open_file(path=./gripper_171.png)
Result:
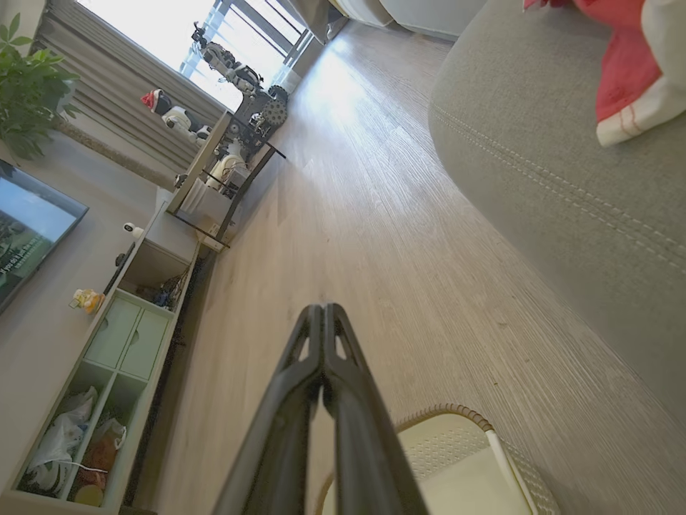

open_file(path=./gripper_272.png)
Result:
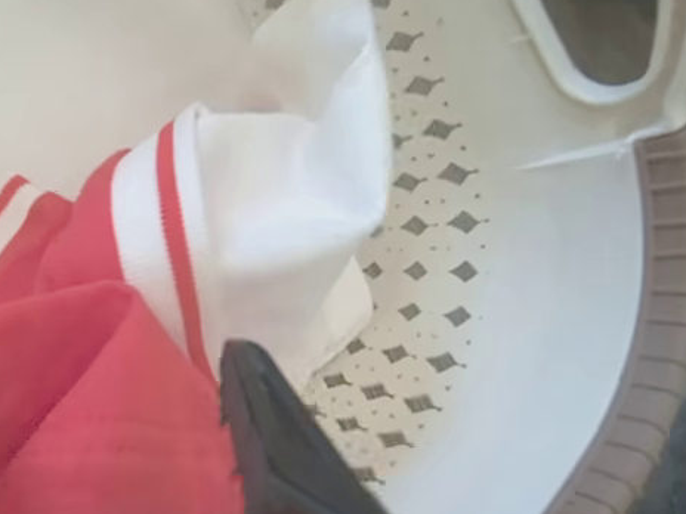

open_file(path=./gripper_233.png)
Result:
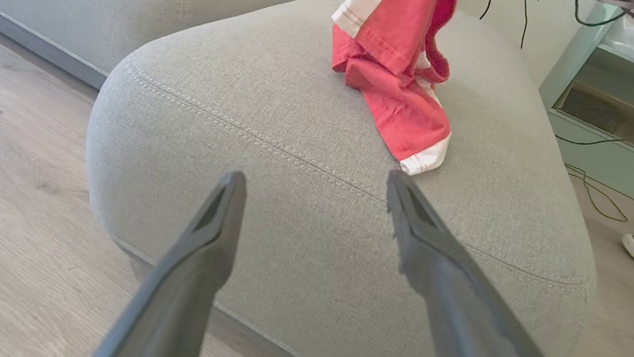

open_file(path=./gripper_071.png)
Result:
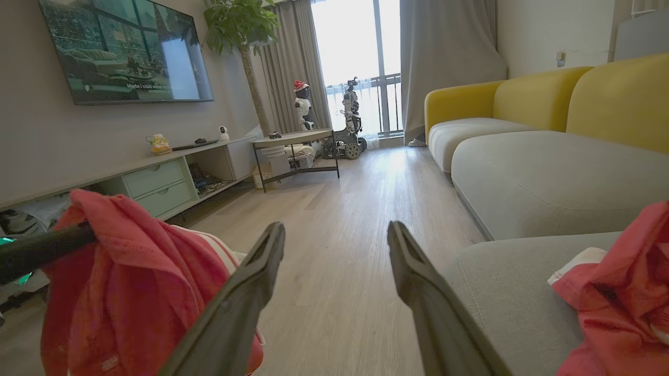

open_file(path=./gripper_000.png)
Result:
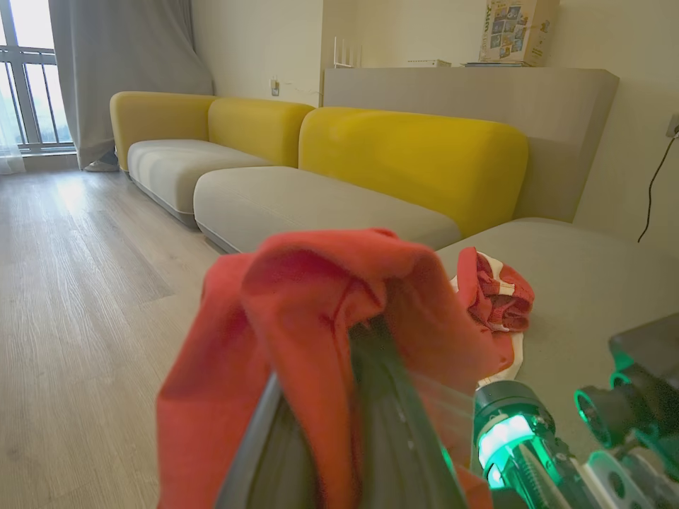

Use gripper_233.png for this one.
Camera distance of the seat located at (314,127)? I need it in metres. 0.33
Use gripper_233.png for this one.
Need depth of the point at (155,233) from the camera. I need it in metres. 0.40
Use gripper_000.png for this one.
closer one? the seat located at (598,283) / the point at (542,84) seat located at (598,283)
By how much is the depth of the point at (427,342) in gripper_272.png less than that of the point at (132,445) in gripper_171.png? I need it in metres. 1.15
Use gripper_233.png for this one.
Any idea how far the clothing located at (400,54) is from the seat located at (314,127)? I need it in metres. 0.10
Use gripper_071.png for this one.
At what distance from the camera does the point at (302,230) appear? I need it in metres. 1.50
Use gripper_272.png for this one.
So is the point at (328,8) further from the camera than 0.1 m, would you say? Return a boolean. true
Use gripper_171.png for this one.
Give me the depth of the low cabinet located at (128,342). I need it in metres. 1.62
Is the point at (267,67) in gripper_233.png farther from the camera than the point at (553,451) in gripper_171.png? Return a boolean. false
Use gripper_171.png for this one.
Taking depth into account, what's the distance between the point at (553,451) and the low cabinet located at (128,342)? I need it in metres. 1.73
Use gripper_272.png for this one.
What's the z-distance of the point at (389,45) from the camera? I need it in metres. 0.21
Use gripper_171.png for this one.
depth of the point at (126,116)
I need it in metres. 3.24
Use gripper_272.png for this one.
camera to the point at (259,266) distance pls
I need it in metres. 0.16
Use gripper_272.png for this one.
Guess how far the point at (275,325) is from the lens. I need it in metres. 0.17
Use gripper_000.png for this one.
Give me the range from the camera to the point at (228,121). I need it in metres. 2.47
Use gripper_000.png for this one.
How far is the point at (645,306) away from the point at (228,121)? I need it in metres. 2.52
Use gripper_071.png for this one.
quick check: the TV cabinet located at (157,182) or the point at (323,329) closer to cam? point at (323,329)
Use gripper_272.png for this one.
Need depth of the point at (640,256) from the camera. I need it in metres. 0.20
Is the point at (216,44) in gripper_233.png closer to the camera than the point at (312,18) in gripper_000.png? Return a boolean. true
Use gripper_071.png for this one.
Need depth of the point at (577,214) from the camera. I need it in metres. 0.57
